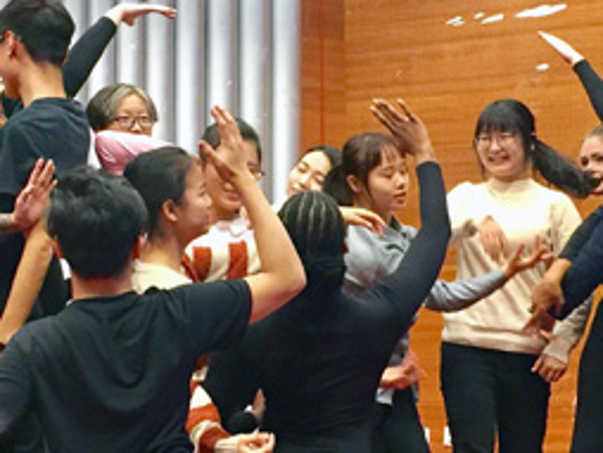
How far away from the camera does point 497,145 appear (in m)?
3.85

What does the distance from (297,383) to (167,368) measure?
49cm

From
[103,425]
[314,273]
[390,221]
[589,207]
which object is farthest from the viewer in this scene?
[589,207]

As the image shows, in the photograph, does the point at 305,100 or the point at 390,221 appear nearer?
the point at 390,221

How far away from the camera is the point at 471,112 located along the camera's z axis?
6110 millimetres

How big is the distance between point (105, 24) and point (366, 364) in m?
1.32

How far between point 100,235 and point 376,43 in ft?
13.8

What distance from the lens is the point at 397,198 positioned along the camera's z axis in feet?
11.4

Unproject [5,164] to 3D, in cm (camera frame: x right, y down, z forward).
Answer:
(-60, -12, 305)

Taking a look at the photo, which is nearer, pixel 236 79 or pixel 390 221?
pixel 390 221

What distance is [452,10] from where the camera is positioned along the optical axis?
6.22 metres

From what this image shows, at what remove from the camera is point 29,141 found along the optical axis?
3030mm

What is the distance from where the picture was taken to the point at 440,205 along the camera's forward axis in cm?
295

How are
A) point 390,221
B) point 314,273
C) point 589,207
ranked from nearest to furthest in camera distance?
point 314,273 < point 390,221 < point 589,207

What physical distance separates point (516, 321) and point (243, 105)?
8.14 ft

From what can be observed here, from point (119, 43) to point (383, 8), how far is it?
4.22 feet

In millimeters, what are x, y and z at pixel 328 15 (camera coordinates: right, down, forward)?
(117, -903, 6508)

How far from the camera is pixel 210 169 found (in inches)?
137

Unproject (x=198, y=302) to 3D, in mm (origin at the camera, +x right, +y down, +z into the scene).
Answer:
(-166, 122, 2406)

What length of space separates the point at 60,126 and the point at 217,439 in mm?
769

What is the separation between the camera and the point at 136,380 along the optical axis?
7.73ft

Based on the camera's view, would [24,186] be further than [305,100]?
No

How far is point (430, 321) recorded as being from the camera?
20.3 feet
